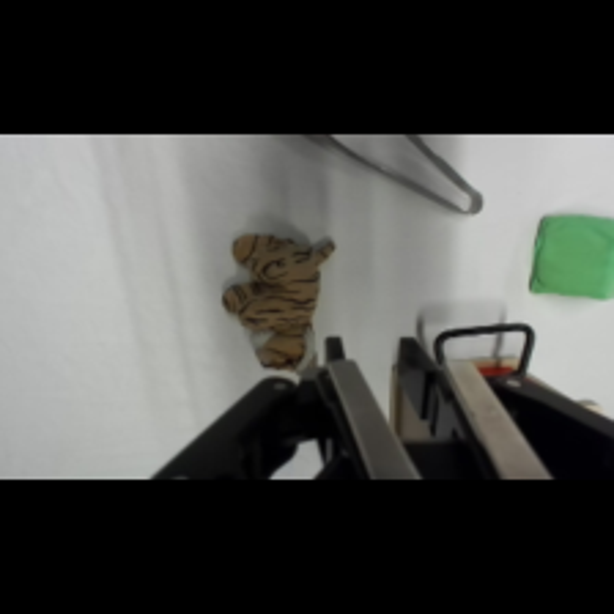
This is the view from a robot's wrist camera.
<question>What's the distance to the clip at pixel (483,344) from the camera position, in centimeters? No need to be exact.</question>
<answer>Roughly 38 cm.</answer>
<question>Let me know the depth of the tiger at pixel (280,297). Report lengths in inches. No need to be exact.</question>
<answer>It's 12 in away.</answer>
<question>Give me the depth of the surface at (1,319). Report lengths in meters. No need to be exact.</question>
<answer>Maybe 0.33 m.</answer>
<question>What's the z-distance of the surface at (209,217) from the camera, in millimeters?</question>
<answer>Maybe 320 mm.</answer>
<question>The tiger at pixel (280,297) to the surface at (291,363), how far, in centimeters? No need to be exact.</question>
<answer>approx 6 cm</answer>
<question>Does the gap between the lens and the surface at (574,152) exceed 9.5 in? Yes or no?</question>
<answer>Yes.</answer>
